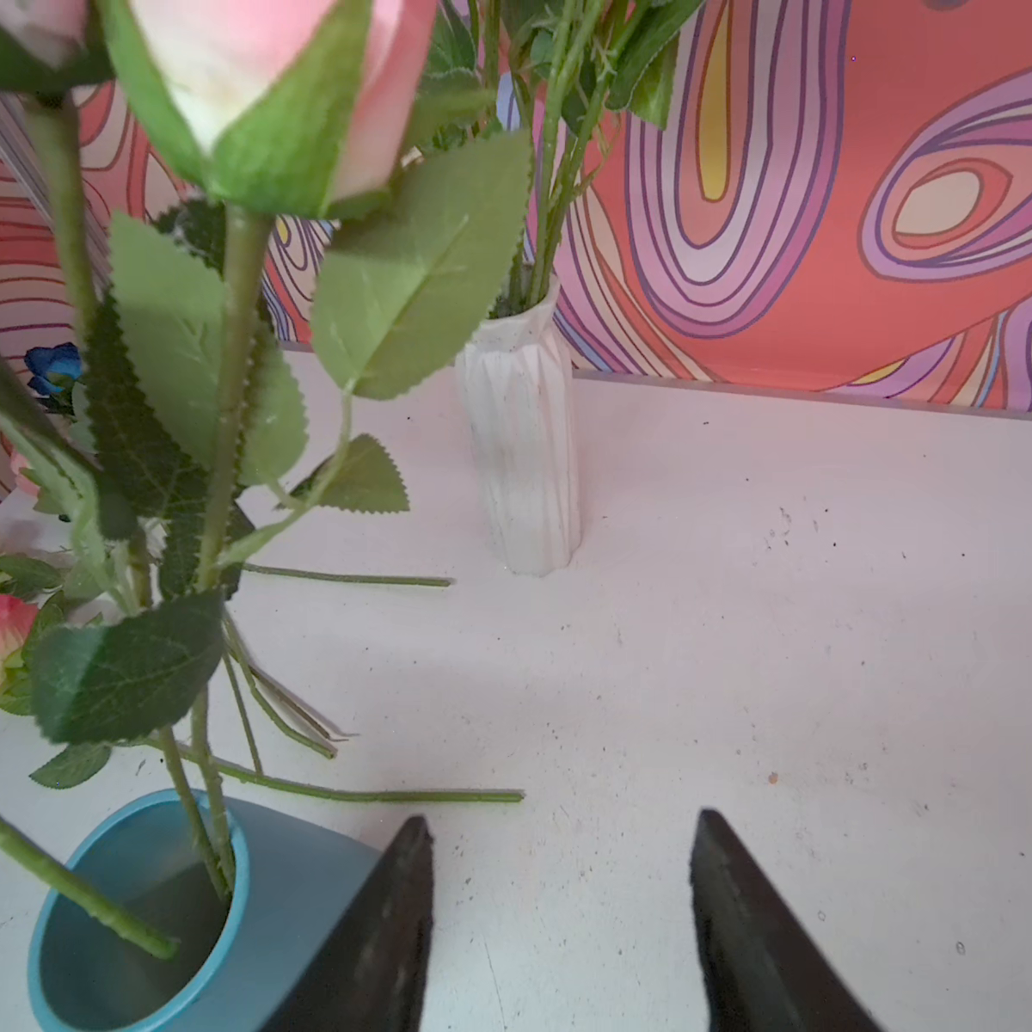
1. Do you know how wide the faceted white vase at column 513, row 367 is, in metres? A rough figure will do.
0.07 metres.
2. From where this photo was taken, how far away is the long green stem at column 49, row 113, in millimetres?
96 millimetres.
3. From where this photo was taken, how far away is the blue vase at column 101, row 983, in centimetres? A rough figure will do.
21 centimetres.
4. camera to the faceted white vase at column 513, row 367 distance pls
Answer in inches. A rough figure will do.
15 inches.
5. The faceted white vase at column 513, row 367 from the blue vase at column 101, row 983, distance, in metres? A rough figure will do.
0.32 metres.
